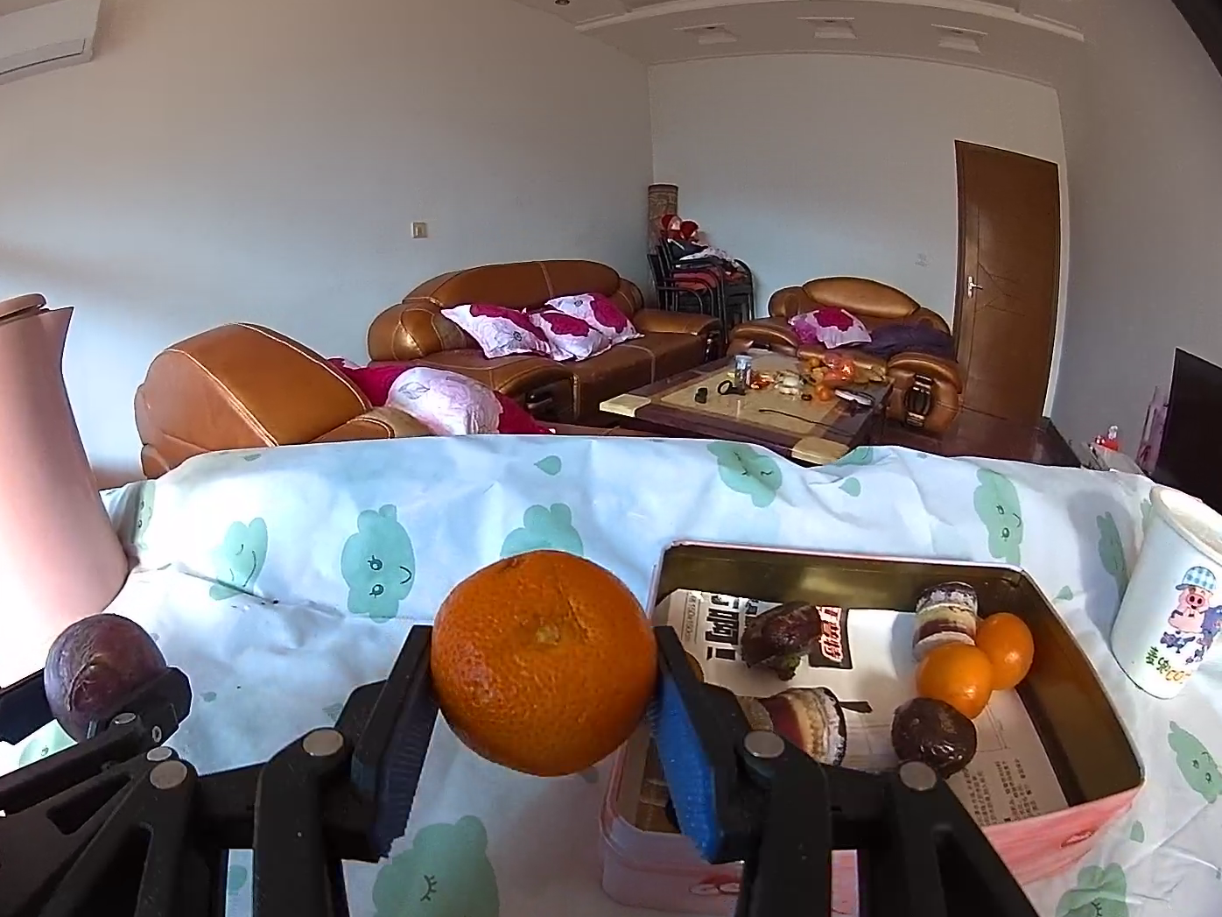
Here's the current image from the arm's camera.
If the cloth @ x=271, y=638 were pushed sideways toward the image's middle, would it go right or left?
right
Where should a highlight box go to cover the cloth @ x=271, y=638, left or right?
left
